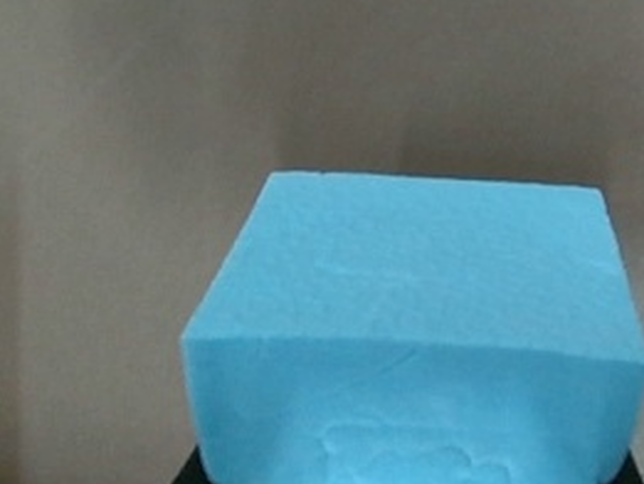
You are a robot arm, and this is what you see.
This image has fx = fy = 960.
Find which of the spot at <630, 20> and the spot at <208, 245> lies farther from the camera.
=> spot at <208, 245>
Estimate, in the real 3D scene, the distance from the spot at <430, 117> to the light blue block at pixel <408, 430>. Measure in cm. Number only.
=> 7.3
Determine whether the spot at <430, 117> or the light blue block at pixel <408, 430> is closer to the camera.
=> light blue block at pixel <408, 430>
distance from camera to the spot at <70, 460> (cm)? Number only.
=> 23.0
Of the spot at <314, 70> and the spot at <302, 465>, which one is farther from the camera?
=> spot at <314, 70>
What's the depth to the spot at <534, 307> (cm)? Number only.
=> 12.9
